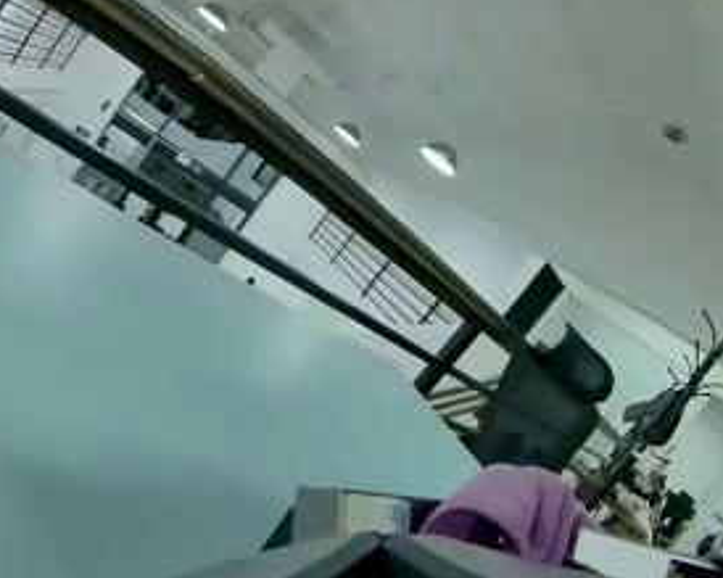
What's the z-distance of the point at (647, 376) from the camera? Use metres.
4.48 m.
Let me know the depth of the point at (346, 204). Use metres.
0.82 m.
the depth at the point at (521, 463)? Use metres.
1.18 m.
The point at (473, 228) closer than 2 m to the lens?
No.
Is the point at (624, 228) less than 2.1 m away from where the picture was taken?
No.
